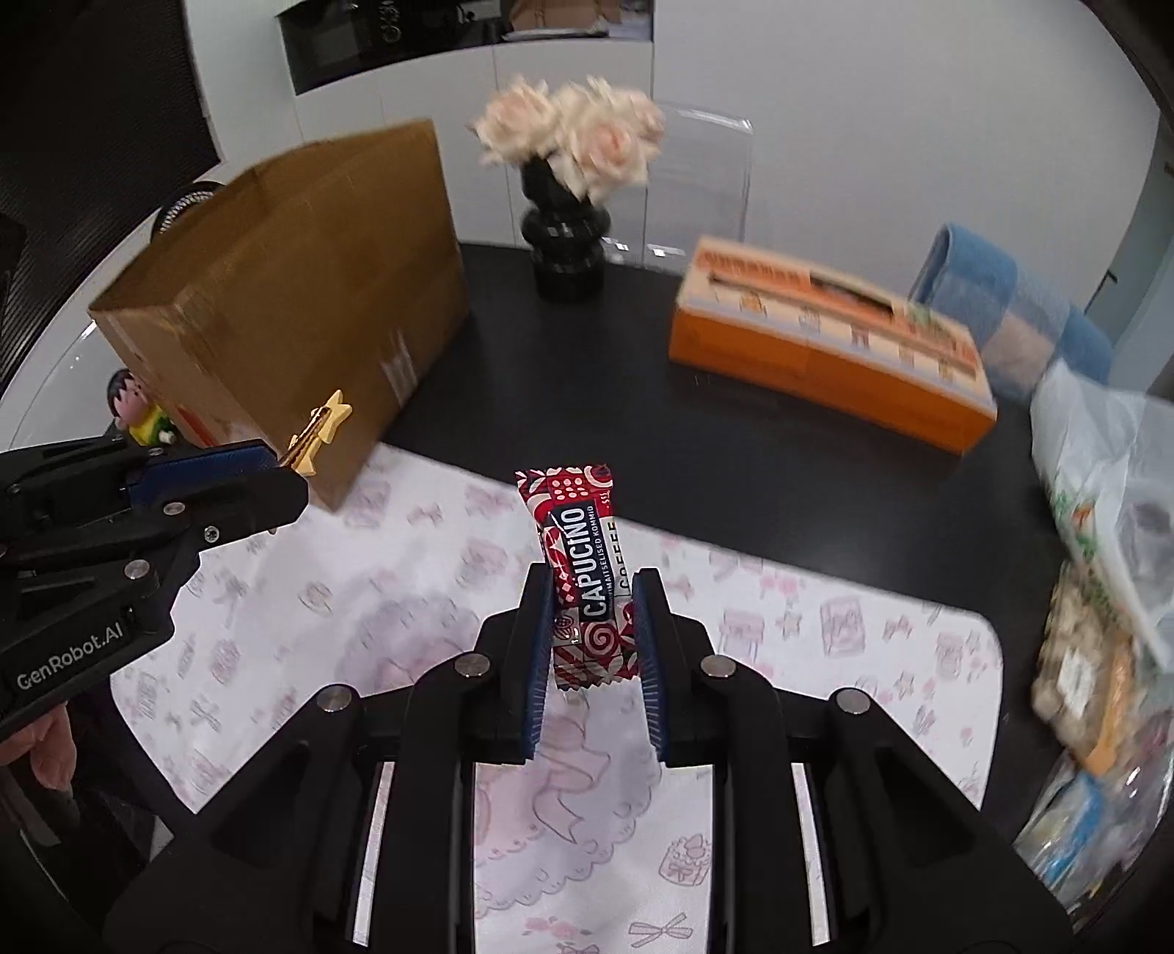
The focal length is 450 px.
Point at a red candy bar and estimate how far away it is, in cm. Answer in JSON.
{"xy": [569, 501], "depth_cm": 12.6}
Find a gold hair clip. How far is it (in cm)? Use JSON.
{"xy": [323, 422], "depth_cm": 13.9}
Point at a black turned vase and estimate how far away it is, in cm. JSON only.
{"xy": [564, 230], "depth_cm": 39.9}
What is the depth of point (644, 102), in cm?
30.4
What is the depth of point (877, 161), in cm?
74.5
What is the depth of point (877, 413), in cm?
36.5
